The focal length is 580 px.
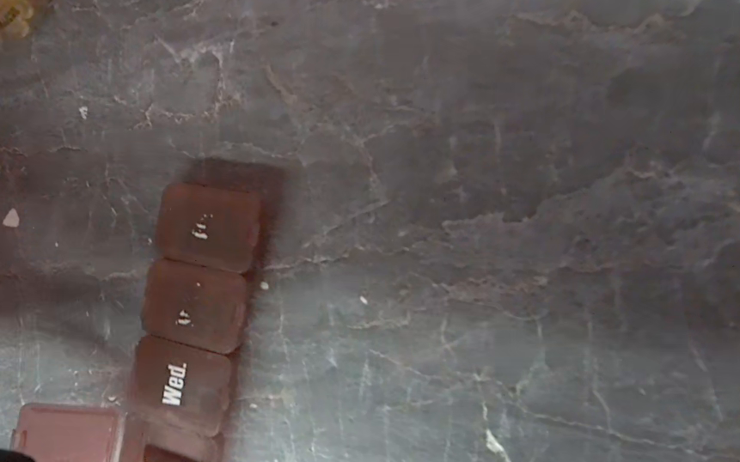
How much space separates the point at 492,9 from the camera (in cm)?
24.1

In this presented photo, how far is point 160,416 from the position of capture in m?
0.207

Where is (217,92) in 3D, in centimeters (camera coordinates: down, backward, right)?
(-5.6, -24.1, -6.5)

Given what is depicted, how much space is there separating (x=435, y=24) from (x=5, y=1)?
180 mm

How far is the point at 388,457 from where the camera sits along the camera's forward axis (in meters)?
0.228

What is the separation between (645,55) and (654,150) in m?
0.031

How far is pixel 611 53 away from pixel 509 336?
0.099 metres

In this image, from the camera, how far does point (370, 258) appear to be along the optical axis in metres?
0.234

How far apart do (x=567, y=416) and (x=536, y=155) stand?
8.5 cm

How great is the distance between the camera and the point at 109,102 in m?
0.242

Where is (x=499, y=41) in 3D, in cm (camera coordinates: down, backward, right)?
(-6.6, -24.0, 4.3)

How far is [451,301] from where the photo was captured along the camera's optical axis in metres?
0.232

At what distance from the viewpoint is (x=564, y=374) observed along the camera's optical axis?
0.753 ft

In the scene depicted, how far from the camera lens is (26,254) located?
0.237 m

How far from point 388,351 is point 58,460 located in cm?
12.9

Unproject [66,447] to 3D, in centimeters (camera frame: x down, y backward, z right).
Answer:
(7.6, -19.4, -11.1)

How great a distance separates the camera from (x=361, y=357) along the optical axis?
0.759 feet

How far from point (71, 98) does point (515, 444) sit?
22.3 cm
